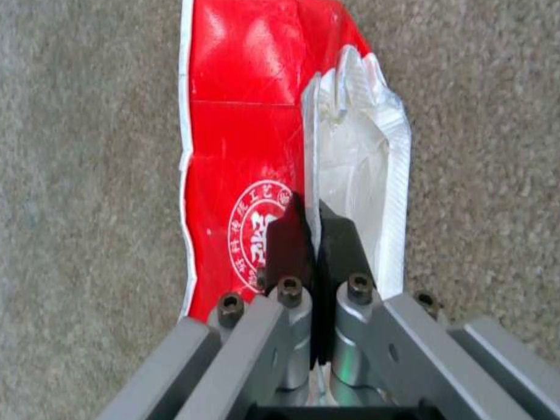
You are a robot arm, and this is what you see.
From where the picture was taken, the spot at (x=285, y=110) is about 0.129 m away.
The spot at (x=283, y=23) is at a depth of 0.126 m.
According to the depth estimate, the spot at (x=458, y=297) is 0.113 m from the camera.
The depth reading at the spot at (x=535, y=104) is 0.104 m.
